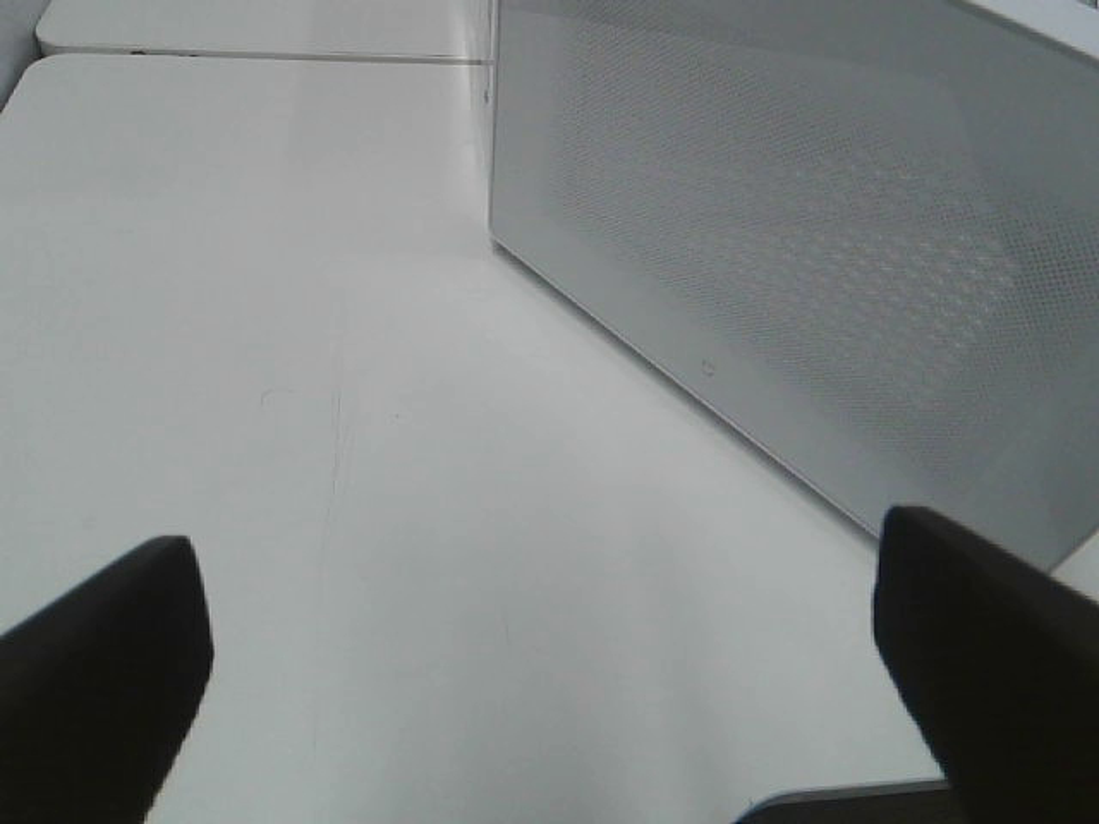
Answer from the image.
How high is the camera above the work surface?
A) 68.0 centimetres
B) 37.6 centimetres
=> B
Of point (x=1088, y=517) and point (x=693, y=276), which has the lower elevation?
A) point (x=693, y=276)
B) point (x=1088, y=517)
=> A
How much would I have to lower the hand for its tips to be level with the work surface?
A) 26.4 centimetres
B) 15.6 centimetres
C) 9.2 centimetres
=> A
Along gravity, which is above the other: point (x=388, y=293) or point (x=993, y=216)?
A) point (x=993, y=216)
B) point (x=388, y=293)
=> A
